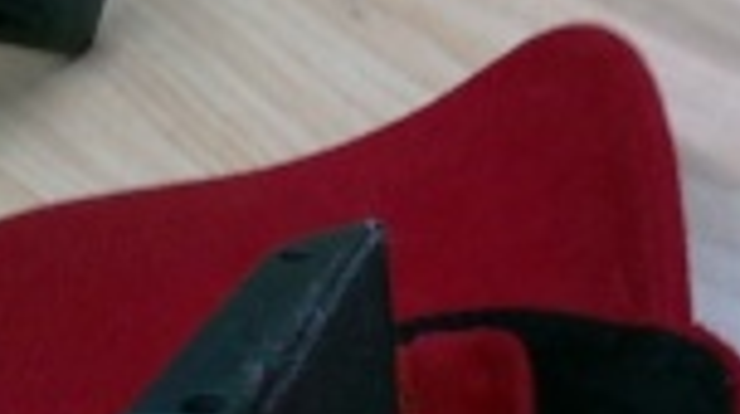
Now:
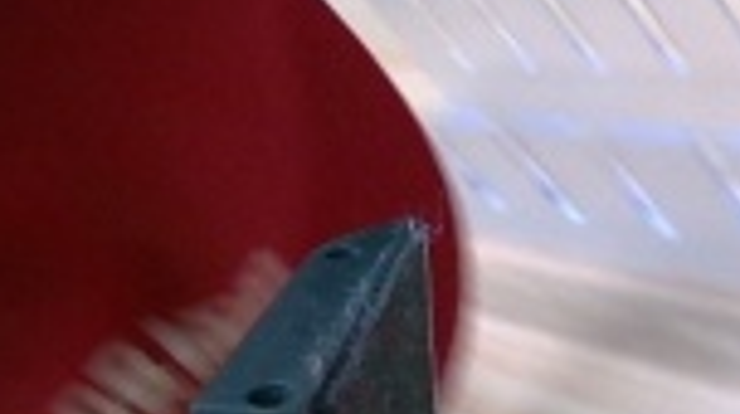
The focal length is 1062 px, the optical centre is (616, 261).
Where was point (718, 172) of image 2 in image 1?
out of view
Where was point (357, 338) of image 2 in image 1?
on the gripper
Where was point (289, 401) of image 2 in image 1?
on the gripper
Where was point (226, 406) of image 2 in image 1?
on the gripper
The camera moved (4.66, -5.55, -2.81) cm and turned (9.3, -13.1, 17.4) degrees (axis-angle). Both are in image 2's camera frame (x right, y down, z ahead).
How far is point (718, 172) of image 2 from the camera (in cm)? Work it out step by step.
In image 1: out of view, so can't triangulate
Estimated depth ≈ 25.6 cm
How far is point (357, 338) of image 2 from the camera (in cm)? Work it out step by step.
In image 1: it moves with the camera, so can't triangulate
Estimated depth ≈ 7.8 cm
